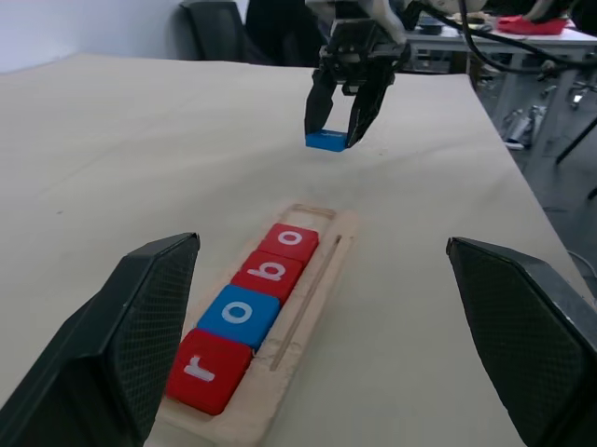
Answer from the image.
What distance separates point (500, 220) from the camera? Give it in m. Approximately 0.276 m.
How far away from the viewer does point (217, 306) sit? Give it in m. Approximately 0.174 m.
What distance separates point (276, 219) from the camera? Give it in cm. Approximately 26.5 cm.
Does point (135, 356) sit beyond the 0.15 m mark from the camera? No.
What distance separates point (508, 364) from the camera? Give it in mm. Approximately 74 mm.
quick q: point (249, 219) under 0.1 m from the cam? No.
